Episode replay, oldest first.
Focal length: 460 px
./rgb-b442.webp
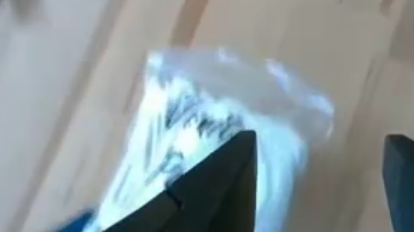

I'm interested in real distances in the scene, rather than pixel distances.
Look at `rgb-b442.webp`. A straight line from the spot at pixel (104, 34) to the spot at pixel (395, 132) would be 6.2 inches long.
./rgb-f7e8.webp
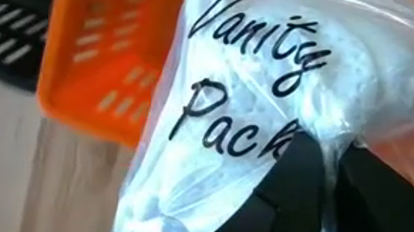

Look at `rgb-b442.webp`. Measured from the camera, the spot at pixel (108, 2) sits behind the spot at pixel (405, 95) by 2.1 inches.
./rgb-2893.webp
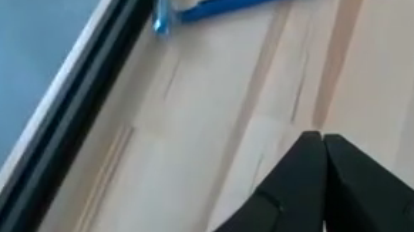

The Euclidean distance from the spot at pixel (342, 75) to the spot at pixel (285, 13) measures 2.4 inches.
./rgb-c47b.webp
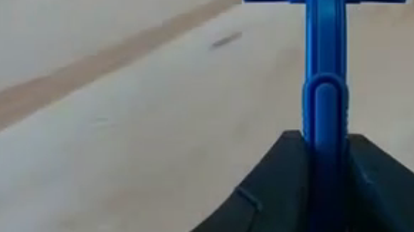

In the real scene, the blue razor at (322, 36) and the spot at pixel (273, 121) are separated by 3.8 inches, point to point.
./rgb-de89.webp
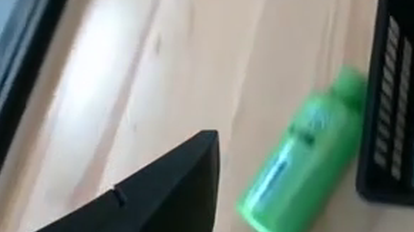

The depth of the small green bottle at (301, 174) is 9.2 inches.
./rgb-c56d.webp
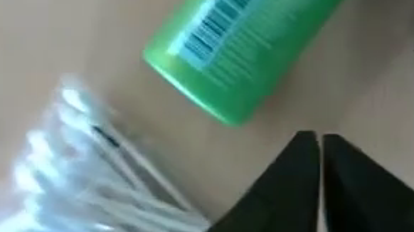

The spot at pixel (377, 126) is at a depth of 6.1 inches.
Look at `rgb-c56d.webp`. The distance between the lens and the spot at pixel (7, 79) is 6.5 inches.
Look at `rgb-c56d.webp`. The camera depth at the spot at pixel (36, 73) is 6.5 inches.
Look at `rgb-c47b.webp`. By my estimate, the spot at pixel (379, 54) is 7.8 inches from the camera.
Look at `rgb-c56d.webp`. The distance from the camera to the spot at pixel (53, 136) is 6.2 inches.
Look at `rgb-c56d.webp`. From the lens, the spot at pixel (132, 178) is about 6.1 inches away.
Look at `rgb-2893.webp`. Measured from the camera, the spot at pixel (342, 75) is 10.7 inches away.
